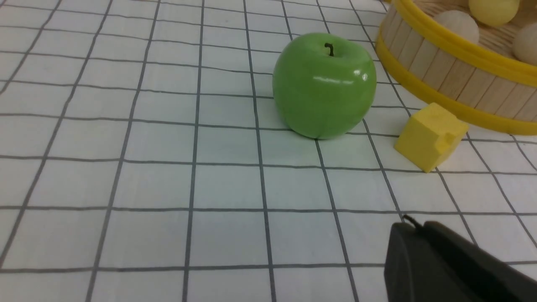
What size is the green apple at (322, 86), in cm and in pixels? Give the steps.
True span ≈ 7.7 cm
Edge pixels: (306, 135), (339, 37)
Span in pixels = sqrt((339 - 306)^2 + (135 - 37)^2) = 103 px
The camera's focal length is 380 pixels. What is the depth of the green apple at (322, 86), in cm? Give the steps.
Depth = focal length * true span / span in pixels = 380 * 7.7 / 103 = 28.4 cm
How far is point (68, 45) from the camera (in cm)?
33.4
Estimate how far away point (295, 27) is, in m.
0.430
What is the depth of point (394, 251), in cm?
11.0
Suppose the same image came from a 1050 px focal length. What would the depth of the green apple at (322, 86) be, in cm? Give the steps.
Depth = focal length * true span / span in pixels = 1050 * 7.7 / 103 = 78.5 cm
